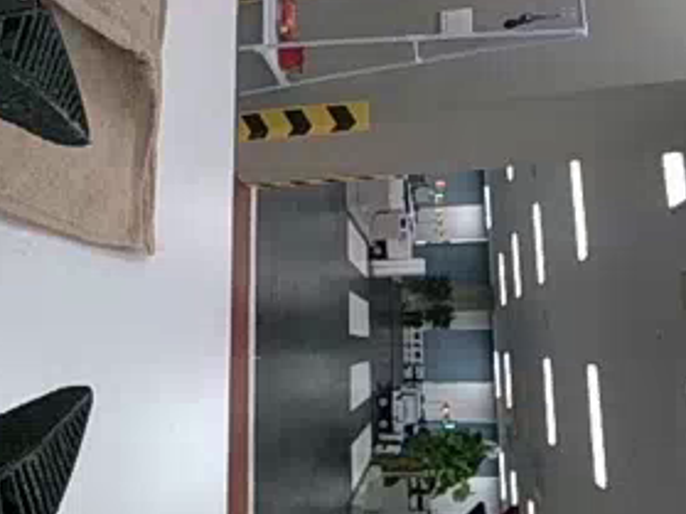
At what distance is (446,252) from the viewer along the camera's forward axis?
423.70 inches

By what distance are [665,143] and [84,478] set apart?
285.0cm

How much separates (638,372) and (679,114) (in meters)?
3.152

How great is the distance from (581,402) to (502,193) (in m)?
4.606

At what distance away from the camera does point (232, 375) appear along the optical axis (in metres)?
2.808

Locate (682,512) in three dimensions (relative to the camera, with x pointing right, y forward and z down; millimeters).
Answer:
(2393, 3969, 1819)

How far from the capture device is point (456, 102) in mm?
2139

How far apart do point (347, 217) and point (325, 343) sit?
219.1 centimetres

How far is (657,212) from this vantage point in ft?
13.896

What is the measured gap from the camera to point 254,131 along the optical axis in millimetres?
2310

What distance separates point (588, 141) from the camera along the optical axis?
252.5cm

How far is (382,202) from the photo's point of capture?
24.310ft

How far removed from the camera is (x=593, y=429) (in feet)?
19.217

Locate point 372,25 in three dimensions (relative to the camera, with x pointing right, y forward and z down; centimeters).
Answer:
(11.6, 225.3, -96.5)

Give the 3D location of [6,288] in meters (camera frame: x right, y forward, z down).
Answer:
(-0.183, 0.273, 0.017)

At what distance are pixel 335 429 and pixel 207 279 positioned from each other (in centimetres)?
537.0

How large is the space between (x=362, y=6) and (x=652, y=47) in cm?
110.7

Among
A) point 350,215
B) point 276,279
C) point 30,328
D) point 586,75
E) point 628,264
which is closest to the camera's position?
point 30,328

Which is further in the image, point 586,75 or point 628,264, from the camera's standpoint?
point 628,264

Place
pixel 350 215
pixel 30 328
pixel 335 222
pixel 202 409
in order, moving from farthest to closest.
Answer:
pixel 350 215 > pixel 335 222 > pixel 202 409 > pixel 30 328

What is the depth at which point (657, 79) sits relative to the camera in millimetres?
2011

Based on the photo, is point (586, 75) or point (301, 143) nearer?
point (586, 75)
